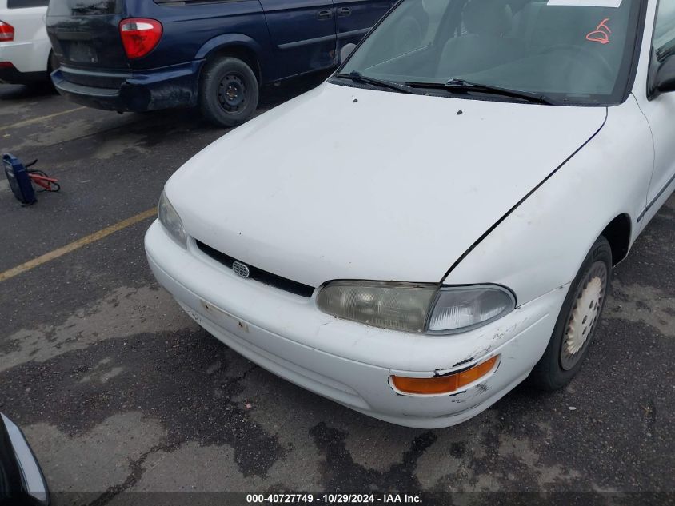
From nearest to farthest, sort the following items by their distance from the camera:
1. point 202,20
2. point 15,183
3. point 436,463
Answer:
point 436,463 < point 15,183 < point 202,20

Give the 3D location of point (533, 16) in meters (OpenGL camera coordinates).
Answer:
(0.97, 1.17, -2.74)

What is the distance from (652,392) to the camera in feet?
7.67

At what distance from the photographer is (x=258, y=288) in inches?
78.9

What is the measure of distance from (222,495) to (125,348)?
3.55 ft

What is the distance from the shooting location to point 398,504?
1.98 meters

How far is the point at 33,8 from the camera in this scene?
7081 mm

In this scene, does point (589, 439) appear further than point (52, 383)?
No

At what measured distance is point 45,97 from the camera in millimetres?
7745

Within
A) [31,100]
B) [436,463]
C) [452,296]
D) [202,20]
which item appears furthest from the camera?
[31,100]

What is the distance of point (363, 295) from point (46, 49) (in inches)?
287

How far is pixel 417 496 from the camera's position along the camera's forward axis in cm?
200

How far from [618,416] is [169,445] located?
1819mm

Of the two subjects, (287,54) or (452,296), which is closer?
(452,296)

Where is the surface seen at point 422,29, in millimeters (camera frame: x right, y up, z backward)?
(484, 1269, -3158)

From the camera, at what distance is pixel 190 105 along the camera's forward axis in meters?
5.33

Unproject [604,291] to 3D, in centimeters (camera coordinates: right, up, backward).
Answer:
(116, -17, -242)

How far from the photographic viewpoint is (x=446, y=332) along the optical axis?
1711mm

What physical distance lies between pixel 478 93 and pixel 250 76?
3685mm

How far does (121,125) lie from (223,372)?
453 centimetres

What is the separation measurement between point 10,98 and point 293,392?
7.44m

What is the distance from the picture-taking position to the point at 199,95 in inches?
214

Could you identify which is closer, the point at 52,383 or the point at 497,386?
the point at 497,386
